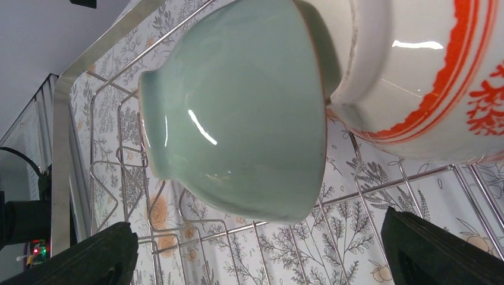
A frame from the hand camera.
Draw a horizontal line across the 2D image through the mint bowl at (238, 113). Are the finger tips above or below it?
below
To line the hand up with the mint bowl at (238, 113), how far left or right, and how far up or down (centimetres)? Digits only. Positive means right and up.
(-0.7, 4.4)
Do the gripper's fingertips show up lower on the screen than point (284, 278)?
no
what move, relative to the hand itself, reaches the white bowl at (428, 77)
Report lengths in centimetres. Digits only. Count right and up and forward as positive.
(4.6, 5.9, -0.1)
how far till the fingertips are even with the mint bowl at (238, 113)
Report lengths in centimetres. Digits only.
1.3
